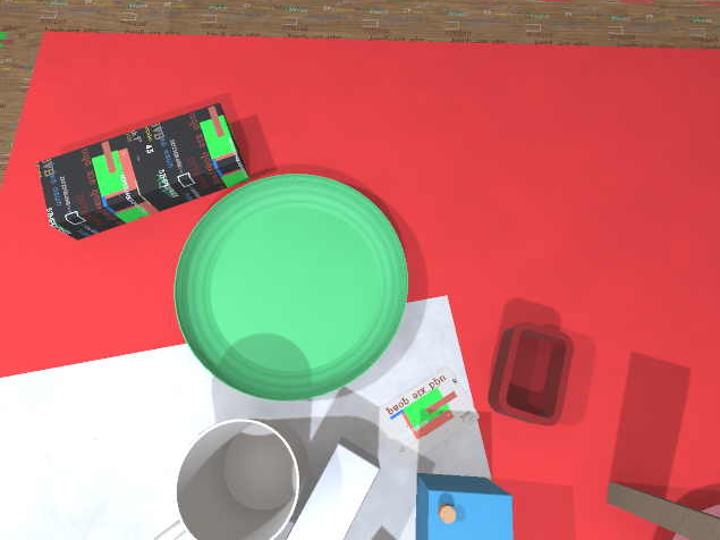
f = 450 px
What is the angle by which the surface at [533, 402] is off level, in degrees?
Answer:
0
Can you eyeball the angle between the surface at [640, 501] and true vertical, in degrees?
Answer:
0
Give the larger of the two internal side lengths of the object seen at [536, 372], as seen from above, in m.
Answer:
0.070
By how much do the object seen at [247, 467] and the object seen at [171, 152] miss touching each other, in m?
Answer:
0.232
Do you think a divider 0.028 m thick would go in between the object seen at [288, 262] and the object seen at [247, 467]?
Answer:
no
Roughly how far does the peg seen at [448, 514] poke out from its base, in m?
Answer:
0.009
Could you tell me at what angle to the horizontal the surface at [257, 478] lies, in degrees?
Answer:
0
